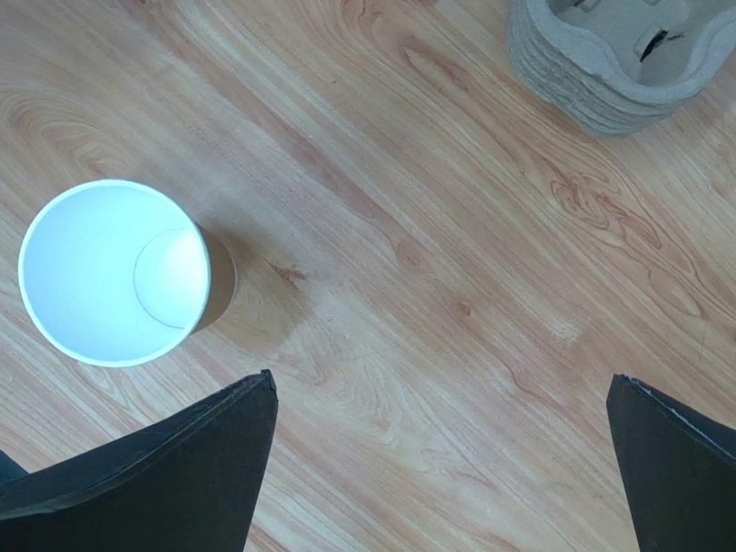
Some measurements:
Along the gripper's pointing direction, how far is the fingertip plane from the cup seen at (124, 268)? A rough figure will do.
163 millimeters
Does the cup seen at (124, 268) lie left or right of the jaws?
left
